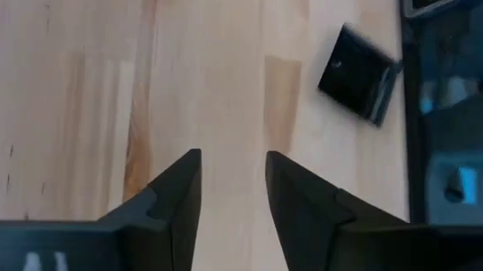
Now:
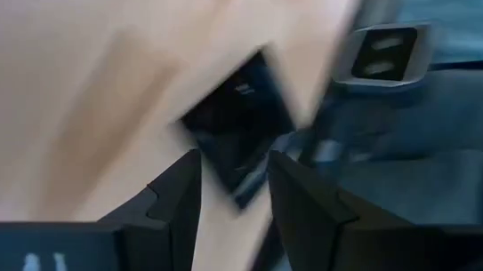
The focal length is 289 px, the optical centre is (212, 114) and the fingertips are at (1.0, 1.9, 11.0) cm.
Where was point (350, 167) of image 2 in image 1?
[444, 71]
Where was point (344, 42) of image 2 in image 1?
out of view
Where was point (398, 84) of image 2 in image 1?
out of view
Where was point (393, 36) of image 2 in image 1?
out of view
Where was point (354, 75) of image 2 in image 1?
[419, 7]
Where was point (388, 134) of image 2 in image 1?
[468, 34]
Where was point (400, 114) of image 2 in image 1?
[472, 13]
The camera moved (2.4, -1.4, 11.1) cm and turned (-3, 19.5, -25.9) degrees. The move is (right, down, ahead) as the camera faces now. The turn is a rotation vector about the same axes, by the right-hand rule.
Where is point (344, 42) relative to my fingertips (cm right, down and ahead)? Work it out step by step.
Same point in image 1: out of view, so can't triangulate
Estimated depth ≈ 20.0 cm
Right of the camera = (x - centre x) * depth / focal length = (344 - 212) * 20.0 / 289 = 9.1 cm
Down from the camera = (y - centre y) * depth / focal length = (42 - 114) * 20.0 / 289 = -5.0 cm
From the fingertips = (right, down, depth) - fingertips = (9.1, -5.0, 20.0) - (1.0, 1.9, 11.0) = (8.1, -6.9, 9.0) cm
Between the fingers? no
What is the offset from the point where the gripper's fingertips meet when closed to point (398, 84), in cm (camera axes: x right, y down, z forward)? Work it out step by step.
Same point in image 1: out of view, so can't triangulate
Estimated depth ≈ 16.5 cm
Right of the camera = (x - centre x) * depth / focal length = (398 - 212) * 16.5 / 289 = 10.6 cm
Down from the camera = (y - centre y) * depth / focal length = (84 - 114) * 16.5 / 289 = -1.7 cm
From the fingertips = (right, down, depth) - fingertips = (10.6, -1.7, 16.5) - (1.0, 1.9, 11.0) = (9.6, -3.6, 5.5) cm
Between the fingers? no
